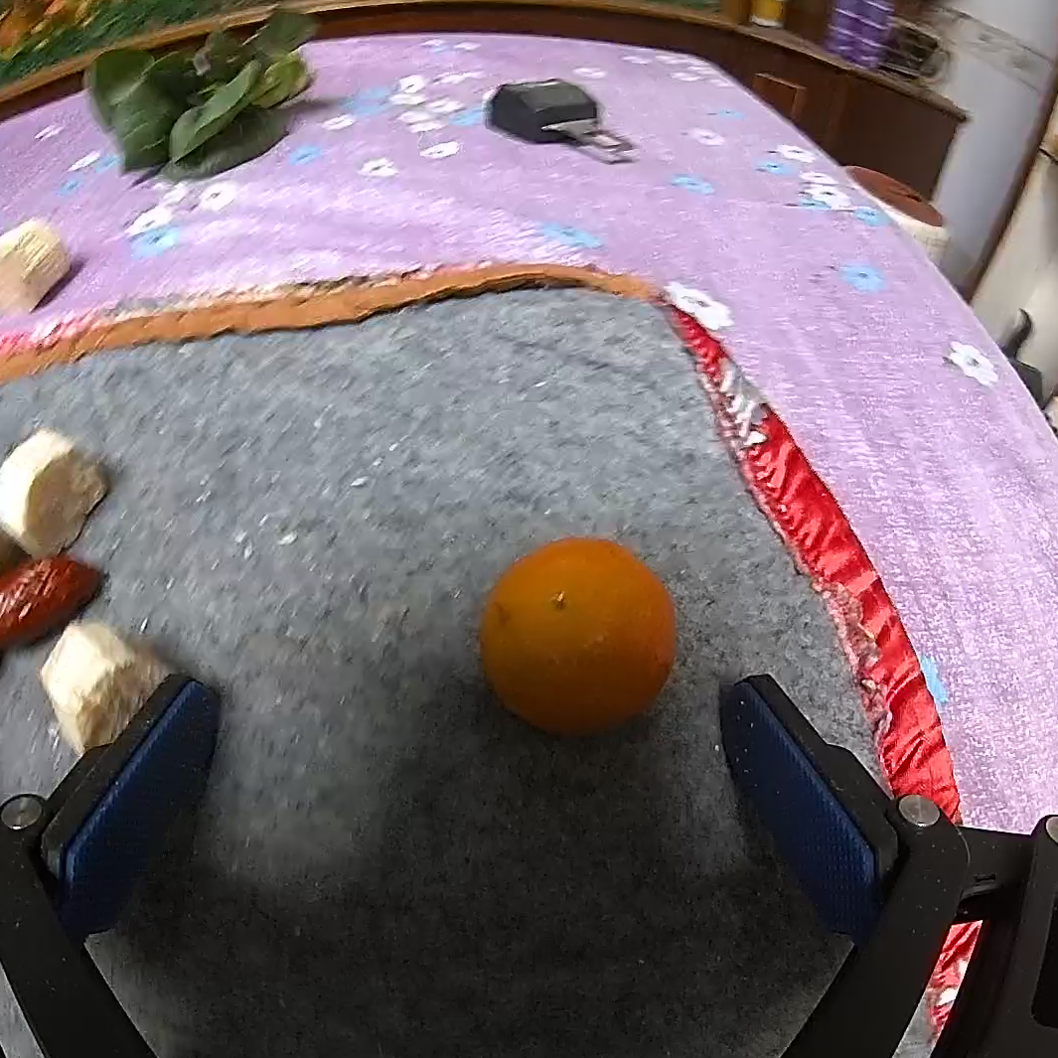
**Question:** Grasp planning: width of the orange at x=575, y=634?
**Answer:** 3.3 cm

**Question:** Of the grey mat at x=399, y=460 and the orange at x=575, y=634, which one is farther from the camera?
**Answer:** the grey mat

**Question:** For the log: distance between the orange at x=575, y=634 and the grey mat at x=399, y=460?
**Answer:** 6.9 cm

